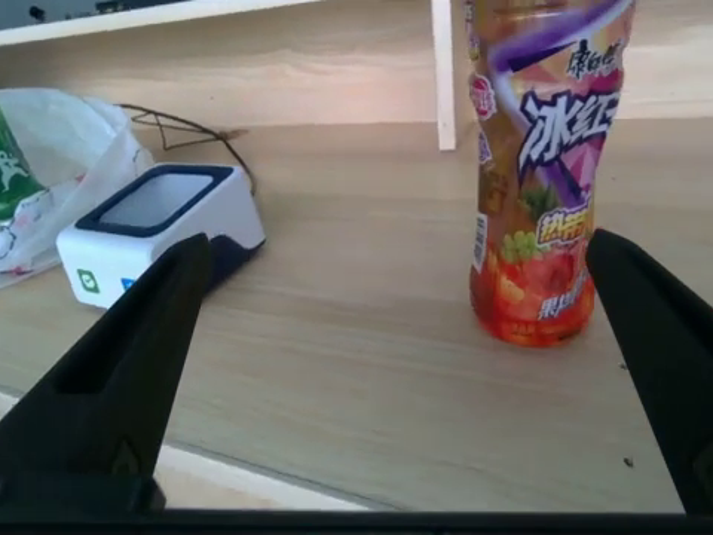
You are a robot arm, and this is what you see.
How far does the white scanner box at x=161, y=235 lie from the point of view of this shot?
Close to 0.31 m.
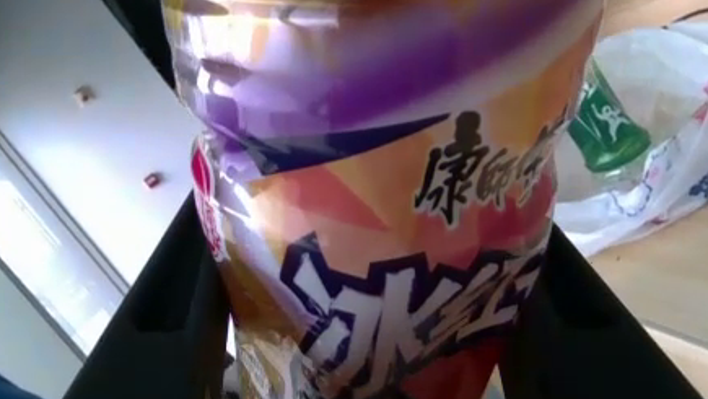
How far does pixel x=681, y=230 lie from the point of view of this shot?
Close to 0.46 m.
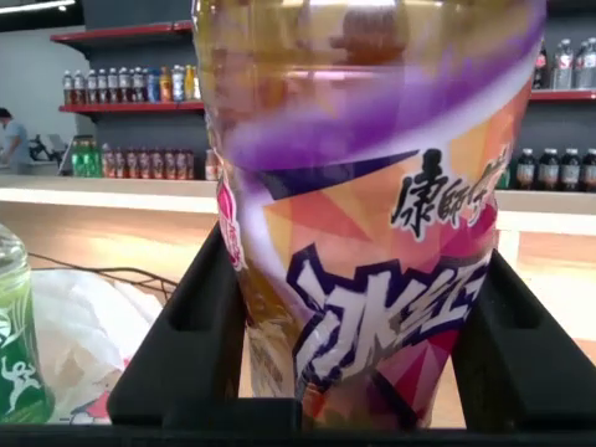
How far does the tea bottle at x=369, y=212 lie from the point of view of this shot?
Close to 0.07 m.
